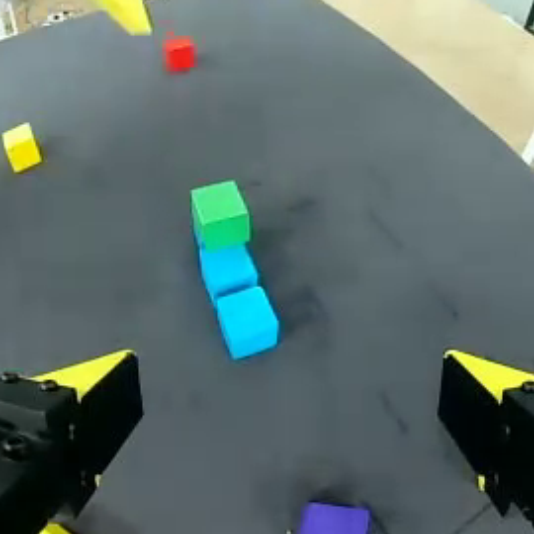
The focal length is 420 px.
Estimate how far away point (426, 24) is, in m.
2.565
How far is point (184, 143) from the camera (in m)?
0.383
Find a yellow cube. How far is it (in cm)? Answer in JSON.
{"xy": [18, 141], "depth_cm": 32.1}
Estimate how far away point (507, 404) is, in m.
0.070
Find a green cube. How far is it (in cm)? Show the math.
Location: (220, 214)
Endpoints: (213, 185), (226, 245)
Span in pixels = √((226 − 213)² + (245 − 185)²) = 61 px
Real span ≈ 3.9 cm
Distance = focal length × real span / span in pixels = 420 × 3.9 / 61 = 26.9 cm
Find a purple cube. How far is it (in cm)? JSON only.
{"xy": [335, 531], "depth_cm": 15.9}
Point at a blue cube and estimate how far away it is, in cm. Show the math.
Location: (246, 315)
Endpoints: (221, 331), (274, 313)
Span in pixels = √((274 − 221)² + (331 − 313)²) = 56 px
Real span ≈ 3.2 cm
Distance = focal length × real span / span in pixels = 420 × 3.2 / 56 = 24.0 cm
